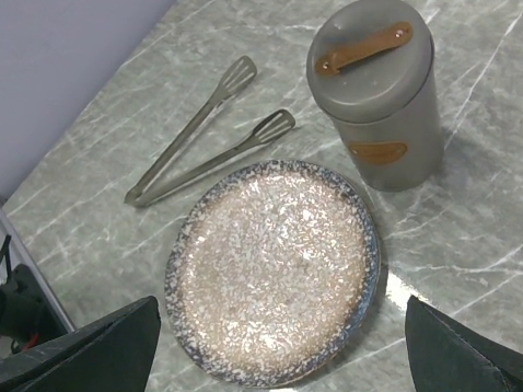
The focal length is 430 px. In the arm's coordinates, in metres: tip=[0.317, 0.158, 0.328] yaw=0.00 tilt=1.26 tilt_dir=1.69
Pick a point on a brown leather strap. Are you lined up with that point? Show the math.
Brown leather strap: pixel (397, 35)
Where the gripper would land if it went straight down: (410, 378)
Error right in the picture ≈ 0.039 m (measured in the arm's xy plane; from this camera angle, the point appears left of the landing spot)
Error up in the picture ≈ 0.251 m
Picture right, in the arm's axes = (cos(yaw), sin(yaw)) = (cos(0.00), sin(0.00)) = (1.000, 0.000)
Picture up, in the arm's axes = (-sin(yaw), cos(yaw)) = (0.000, 1.000)
Move = error right × picture right + error up × picture up = 0.039 × (1.000, 0.000) + 0.251 × (0.000, 1.000) = (0.039, 0.251) m
New position = tip + move = (0.317, 0.158) + (0.039, 0.251) = (0.356, 0.409) m
Length of the move = √(0.039² + 0.251²) = 0.254 m
Lined up (within 0.02 m)? 0.254 ≥ 0.02, so no
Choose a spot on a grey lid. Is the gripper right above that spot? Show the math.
Grey lid: pixel (372, 88)
Where the gripper would land if it went straight down: (410, 378)
Error right in the picture ≈ 0.013 m (measured in the arm's xy plane; from this camera angle, the point appears left of the landing spot)
Error up in the picture ≈ 0.214 m
Picture right, in the arm's axes = (cos(yaw), sin(yaw)) = (cos(0.00), sin(0.00)) = (1.000, 0.000)
Picture up, in the arm's axes = (-sin(yaw), cos(yaw)) = (0.000, 1.000)
Move = error right × picture right + error up × picture up = 0.013 × (1.000, 0.000) + 0.214 × (0.000, 1.000) = (0.013, 0.214) m
New position = tip + move = (0.317, 0.158) + (0.013, 0.214) = (0.330, 0.372) m
Length of the move = √(0.013² + 0.214²) = 0.214 m
Lined up (within 0.02 m)? 0.214 ≥ 0.02, so no
